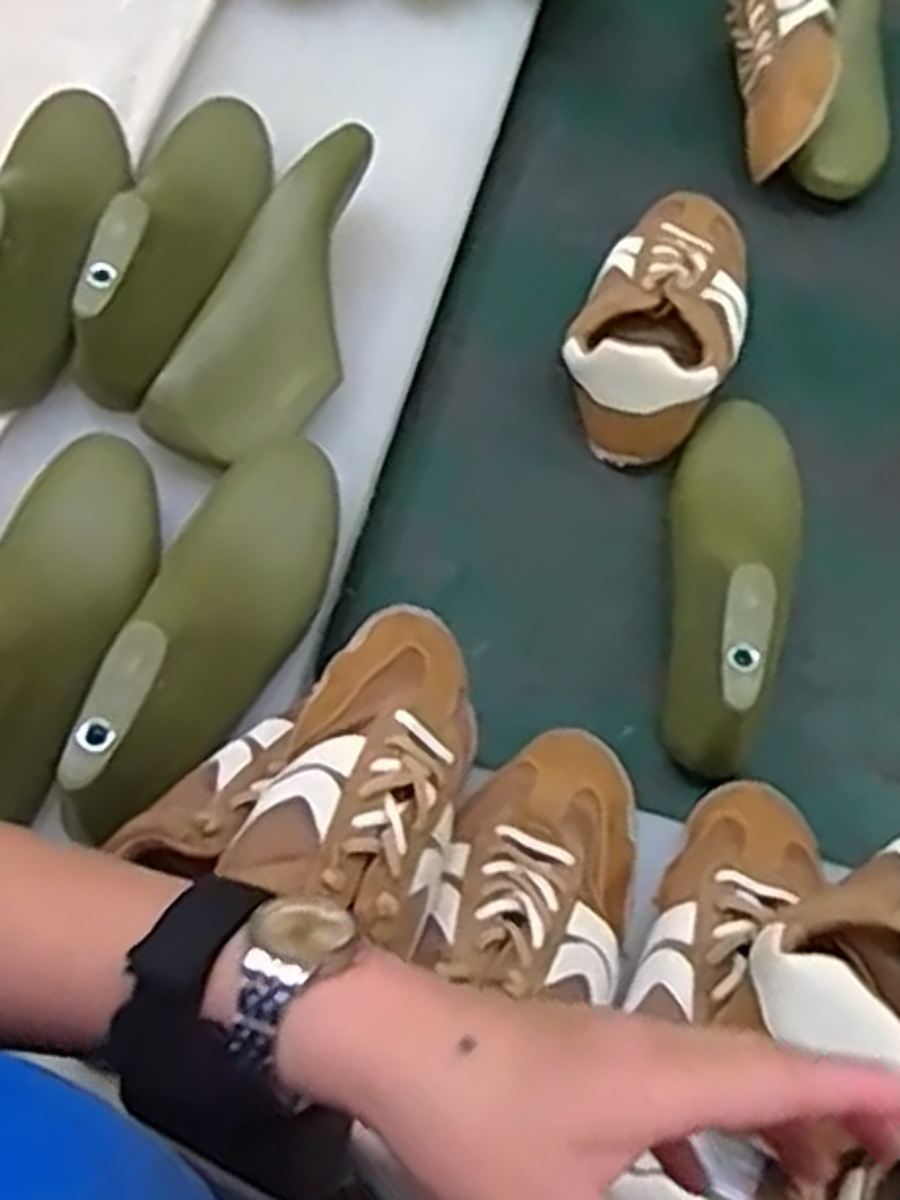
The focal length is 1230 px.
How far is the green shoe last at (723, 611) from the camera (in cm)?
73.2
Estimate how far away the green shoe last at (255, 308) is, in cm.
76.2
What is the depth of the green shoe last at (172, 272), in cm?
77.2
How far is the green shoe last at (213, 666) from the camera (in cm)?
63.8
